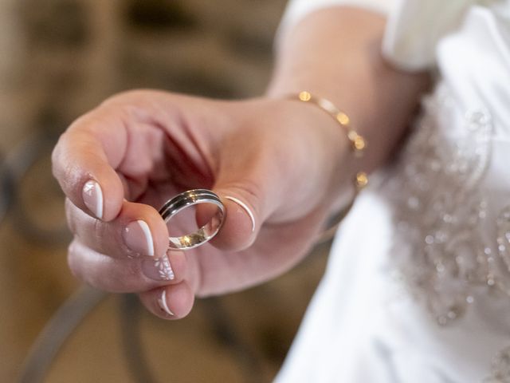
**When you look at this photo, can you tell me which of the two, the silver wedding ring at x=202, y=230 or the gold bracelet at x=354, y=146, is positioned farther away from the camera that took it?**
The gold bracelet.

**Please work out how wide the silver wedding ring at x=202, y=230 is.**
1.9 cm.

**distance from the gold bracelet at x=354, y=146 to the silver wedding ring at x=202, y=230?**
10.3 cm.

